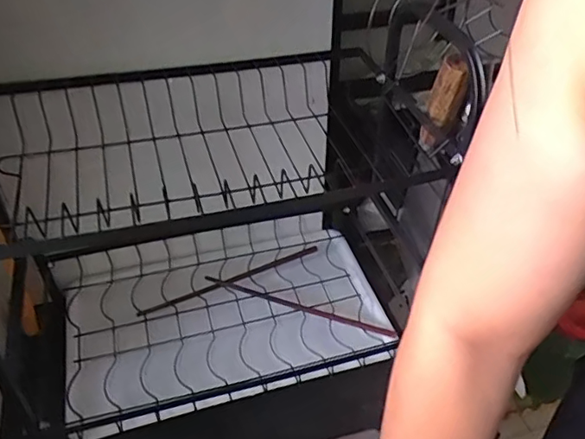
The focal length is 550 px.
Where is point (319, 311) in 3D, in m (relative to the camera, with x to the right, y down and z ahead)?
(0.033, 0.112, 0.670)

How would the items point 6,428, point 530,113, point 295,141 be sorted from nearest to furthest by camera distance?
point 530,113
point 6,428
point 295,141

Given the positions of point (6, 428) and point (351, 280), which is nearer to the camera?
point (6, 428)

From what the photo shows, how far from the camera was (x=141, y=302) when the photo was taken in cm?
66.7

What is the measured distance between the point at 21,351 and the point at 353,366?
39.4 cm

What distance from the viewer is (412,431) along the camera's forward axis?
1.303ft

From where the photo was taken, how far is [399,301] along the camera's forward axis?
909 millimetres

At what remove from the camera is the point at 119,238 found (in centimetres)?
40.8

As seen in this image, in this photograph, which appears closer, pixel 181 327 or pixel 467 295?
pixel 467 295

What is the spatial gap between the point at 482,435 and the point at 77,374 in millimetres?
418

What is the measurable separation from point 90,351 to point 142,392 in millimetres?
83

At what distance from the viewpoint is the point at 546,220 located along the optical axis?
299 mm

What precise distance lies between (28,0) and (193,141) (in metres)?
0.221

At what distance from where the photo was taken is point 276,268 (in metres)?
0.725

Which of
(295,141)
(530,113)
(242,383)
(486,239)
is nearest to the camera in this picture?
(530,113)

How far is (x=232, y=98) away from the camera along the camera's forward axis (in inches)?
24.62

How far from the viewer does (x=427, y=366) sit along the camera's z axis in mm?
387

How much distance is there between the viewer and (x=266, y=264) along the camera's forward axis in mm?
722

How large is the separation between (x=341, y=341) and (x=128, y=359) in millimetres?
239

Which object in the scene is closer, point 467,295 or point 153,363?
point 467,295

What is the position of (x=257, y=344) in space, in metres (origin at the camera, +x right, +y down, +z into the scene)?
(-0.039, 0.143, 0.633)

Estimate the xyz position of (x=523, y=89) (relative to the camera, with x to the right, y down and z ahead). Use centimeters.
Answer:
(11.9, -6.7, 28.0)

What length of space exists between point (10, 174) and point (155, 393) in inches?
10.35
